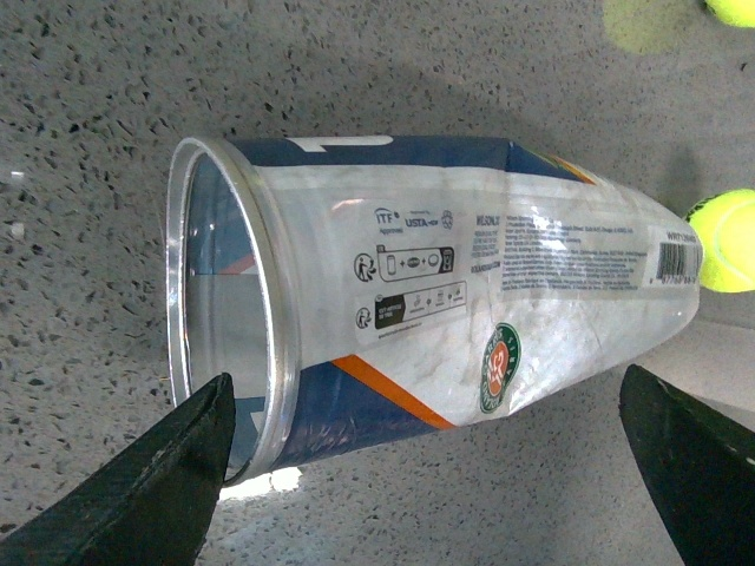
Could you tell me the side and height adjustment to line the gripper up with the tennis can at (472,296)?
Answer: Right: 17 millimetres and up: 4 millimetres.
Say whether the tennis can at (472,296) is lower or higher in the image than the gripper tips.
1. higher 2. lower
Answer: 1. higher
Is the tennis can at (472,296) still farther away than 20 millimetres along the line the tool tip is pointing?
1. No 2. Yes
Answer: 2. Yes
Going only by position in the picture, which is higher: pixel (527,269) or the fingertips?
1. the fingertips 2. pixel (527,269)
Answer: 2. pixel (527,269)
